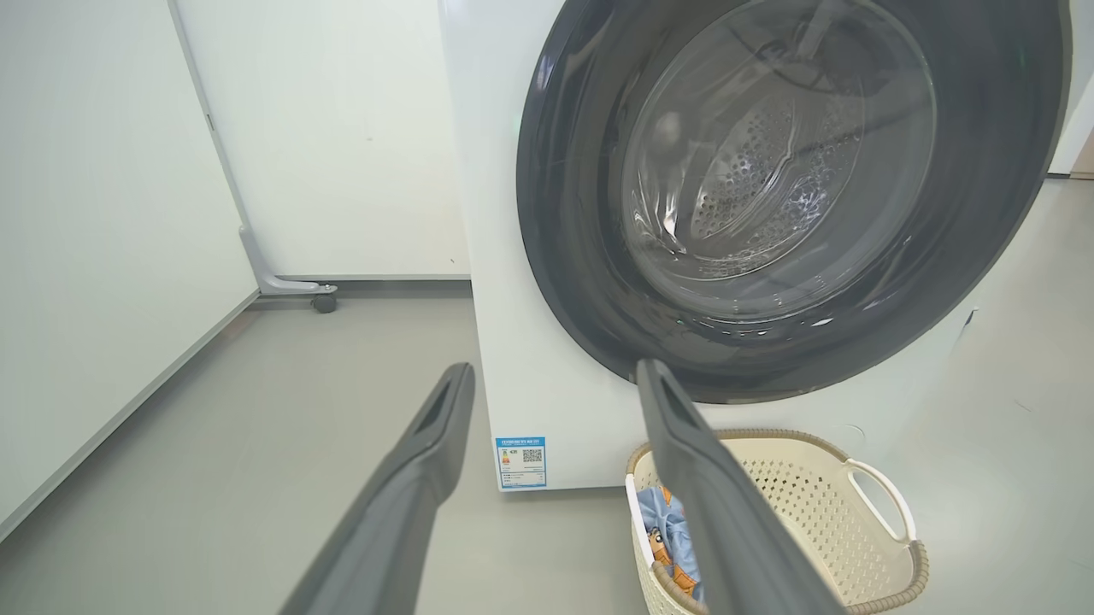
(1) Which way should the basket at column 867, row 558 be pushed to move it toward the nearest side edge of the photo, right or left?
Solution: Right.
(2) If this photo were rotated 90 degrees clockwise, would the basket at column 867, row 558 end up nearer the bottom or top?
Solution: Bottom.
